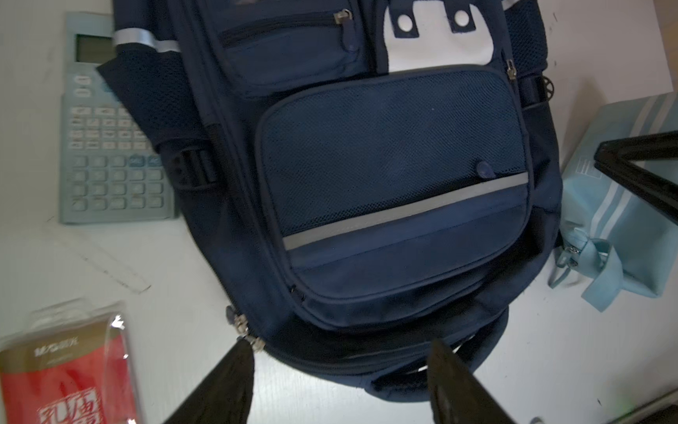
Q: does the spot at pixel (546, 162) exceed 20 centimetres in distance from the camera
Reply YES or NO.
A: YES.
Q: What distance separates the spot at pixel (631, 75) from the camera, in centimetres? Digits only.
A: 39.3
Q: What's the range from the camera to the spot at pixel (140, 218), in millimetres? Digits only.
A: 222
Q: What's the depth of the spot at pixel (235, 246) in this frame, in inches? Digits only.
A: 7.9
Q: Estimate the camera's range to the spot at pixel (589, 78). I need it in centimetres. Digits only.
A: 37.1
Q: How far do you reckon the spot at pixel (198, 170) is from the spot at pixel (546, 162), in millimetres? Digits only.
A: 344
